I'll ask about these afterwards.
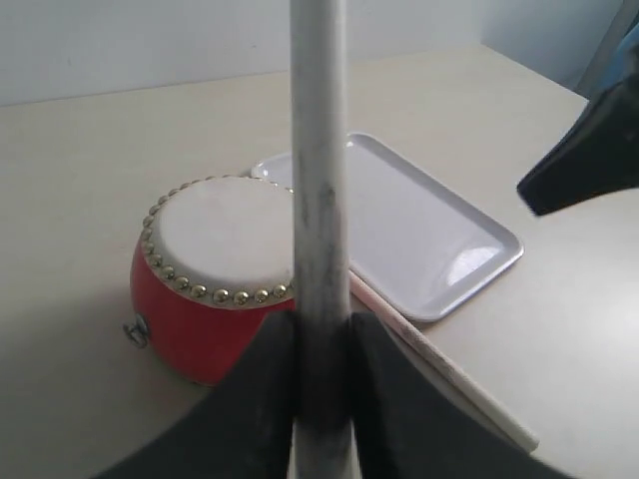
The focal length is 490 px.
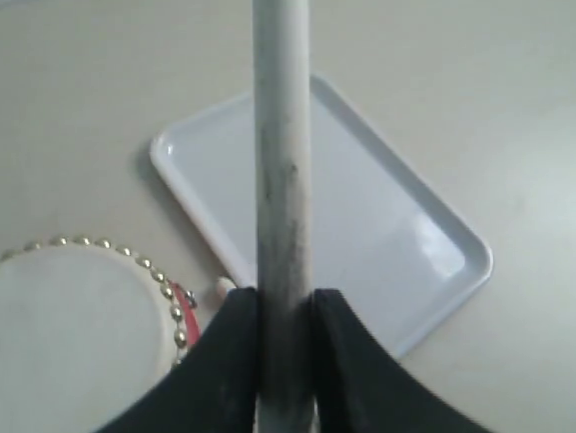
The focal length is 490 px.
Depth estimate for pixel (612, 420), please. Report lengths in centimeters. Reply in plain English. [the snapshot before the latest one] The range from the camera to pixel (612, 420) is 38.2 centimeters.
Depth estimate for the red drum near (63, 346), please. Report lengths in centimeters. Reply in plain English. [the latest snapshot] The camera is separated from the red drum near (63, 346) by 23.2 centimeters.
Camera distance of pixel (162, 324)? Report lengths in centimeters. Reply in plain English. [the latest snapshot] Measured from the camera, pixel (162, 324) is 24.5 centimeters away.
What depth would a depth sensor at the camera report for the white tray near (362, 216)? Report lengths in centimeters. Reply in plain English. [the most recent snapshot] The estimated depth of the white tray near (362, 216) from the camera is 42.1 centimeters.
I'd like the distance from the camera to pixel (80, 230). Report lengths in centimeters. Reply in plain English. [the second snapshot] In camera coordinates, pixel (80, 230) has a depth of 37.7 centimeters.
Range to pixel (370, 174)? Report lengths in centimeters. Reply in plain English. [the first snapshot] The estimated depth of pixel (370, 174) from the camera is 58.5 centimeters.
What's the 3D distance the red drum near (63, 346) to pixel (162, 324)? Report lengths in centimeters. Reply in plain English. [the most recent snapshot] Straight-line distance, the red drum near (63, 346) to pixel (162, 324): 4.5 centimeters.
